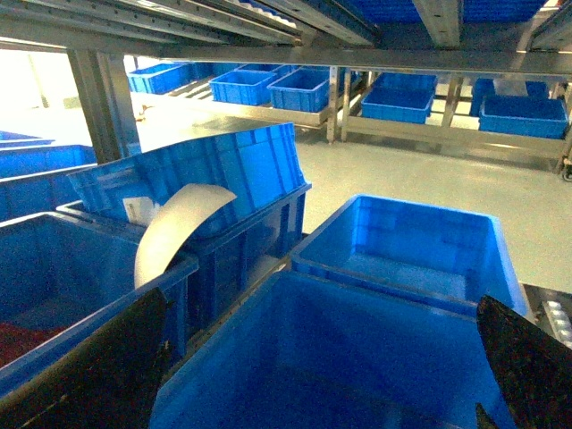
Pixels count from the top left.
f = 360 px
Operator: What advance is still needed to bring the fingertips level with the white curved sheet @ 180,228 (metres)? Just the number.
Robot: 0.346
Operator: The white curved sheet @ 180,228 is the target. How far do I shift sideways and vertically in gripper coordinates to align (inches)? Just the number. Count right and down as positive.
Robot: -6.3, 7.3
